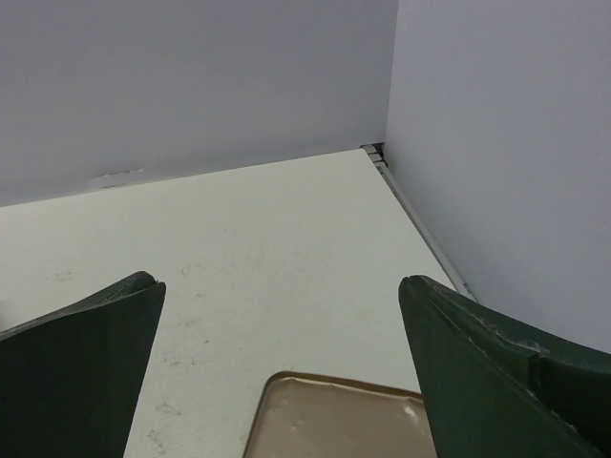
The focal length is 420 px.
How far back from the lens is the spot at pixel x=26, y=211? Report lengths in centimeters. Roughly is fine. Around 68 cm
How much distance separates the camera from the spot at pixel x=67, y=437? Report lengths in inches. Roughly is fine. Around 3 in
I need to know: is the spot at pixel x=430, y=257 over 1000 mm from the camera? No
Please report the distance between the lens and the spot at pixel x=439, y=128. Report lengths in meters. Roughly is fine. Around 0.61 m
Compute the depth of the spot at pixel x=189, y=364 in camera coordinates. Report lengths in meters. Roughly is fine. Around 0.46 m
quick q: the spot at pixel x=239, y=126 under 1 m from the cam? Yes
